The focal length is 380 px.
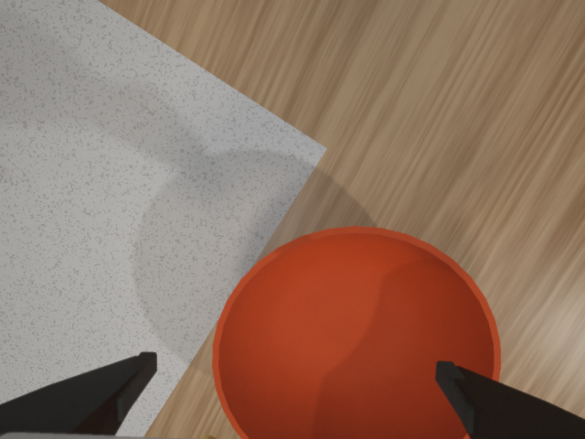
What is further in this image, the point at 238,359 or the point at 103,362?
the point at 103,362

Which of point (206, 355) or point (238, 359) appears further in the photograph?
point (206, 355)

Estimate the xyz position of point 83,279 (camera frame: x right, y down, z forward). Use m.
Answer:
(-0.122, 0.035, 0.221)

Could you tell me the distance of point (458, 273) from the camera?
0.162m

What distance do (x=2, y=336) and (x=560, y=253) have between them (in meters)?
0.329

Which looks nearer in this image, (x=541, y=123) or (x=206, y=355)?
(x=541, y=123)

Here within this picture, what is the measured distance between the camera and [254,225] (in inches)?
8.31

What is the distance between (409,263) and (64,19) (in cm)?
21.8

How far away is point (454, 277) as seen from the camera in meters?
0.171

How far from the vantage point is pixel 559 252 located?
207 millimetres

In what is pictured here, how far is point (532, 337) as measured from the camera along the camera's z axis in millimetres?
216

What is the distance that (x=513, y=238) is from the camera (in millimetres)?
207

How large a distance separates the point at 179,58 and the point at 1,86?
0.325ft

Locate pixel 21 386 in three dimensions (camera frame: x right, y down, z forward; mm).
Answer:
(-169, 104, 235)

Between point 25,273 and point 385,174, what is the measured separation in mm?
216

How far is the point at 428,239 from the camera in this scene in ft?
0.686

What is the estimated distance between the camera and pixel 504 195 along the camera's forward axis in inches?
8.01
